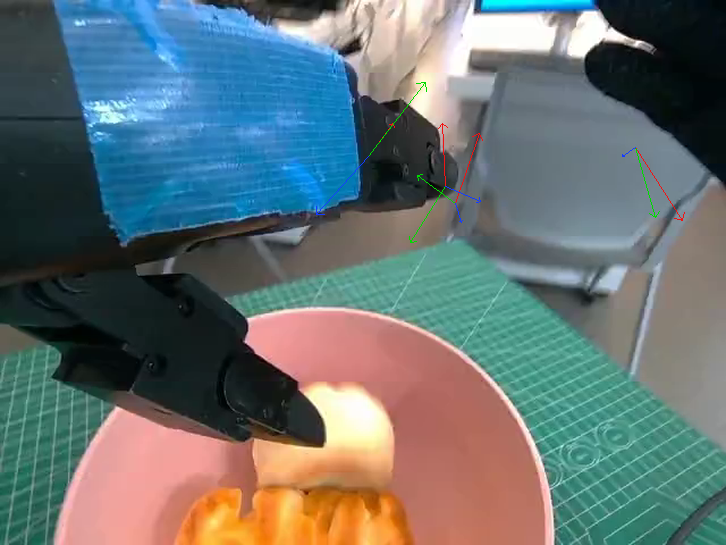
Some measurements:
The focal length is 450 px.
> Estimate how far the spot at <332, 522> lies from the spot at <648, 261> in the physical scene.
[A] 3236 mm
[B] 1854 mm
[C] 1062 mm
C
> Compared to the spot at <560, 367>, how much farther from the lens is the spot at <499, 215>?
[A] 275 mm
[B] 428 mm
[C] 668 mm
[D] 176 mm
C
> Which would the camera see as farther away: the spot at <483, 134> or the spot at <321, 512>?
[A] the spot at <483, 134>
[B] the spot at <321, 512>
A
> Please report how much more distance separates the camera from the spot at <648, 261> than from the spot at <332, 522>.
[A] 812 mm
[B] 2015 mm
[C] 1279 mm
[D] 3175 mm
A
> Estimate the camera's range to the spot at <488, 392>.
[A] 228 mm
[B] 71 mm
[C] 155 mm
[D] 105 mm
A
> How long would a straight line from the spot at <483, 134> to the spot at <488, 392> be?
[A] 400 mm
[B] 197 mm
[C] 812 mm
C
